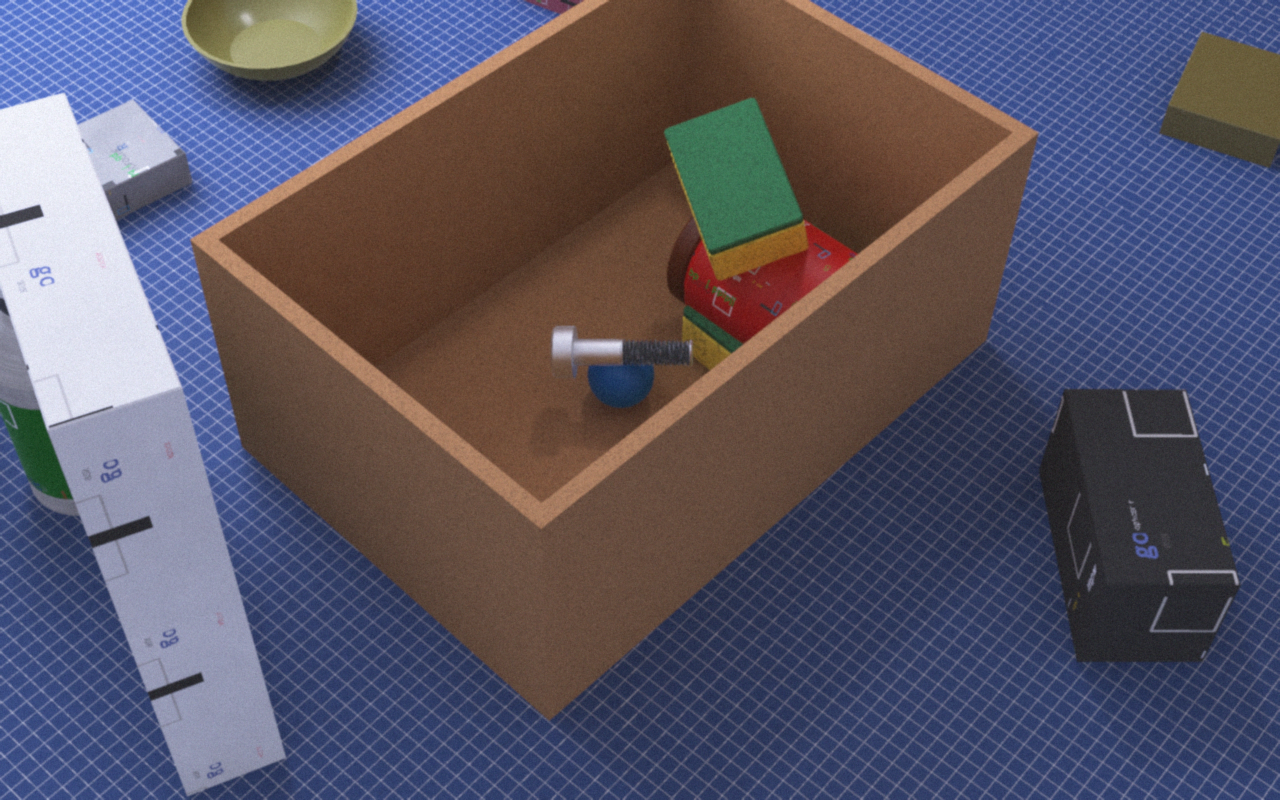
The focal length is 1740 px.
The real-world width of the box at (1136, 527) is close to 0.095 m.
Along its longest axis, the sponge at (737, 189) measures 0.093 m.
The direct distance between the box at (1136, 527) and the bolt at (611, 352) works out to 0.306 m.
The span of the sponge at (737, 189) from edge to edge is 0.056 m.
